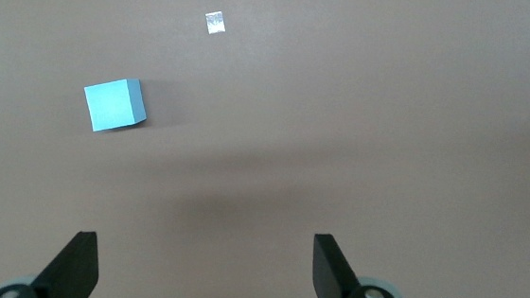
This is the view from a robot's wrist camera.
> Does the blue block located at column 114, row 102 have a width smaller than 6.9 inches? Answer yes or no.
Yes
> For a robot that picked up the small pale scrap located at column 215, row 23, which way would it carry it to reach the blue block located at column 114, row 102, left or right in the frame?
Left
> Direction in the image for moving the small pale scrap to the blue block located at column 114, row 102? Answer up or down.
Down
